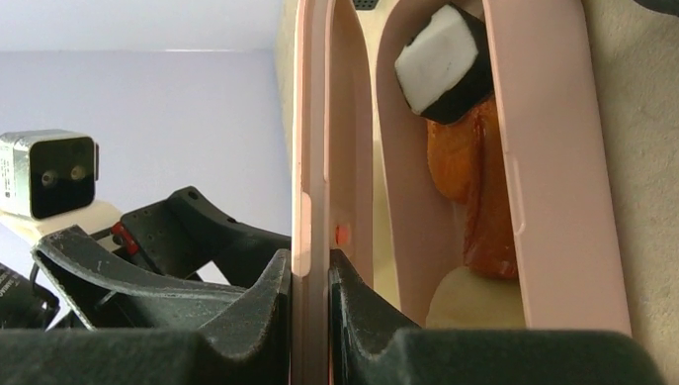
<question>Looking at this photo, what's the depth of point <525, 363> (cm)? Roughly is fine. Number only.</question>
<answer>3</answer>
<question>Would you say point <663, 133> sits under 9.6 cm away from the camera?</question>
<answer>no</answer>
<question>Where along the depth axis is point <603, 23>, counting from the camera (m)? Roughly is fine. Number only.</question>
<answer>0.15</answer>
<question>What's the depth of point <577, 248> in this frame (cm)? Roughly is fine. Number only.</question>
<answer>13</answer>
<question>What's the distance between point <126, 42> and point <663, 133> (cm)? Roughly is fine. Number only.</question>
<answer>79</answer>
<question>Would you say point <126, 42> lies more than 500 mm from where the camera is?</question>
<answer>yes</answer>
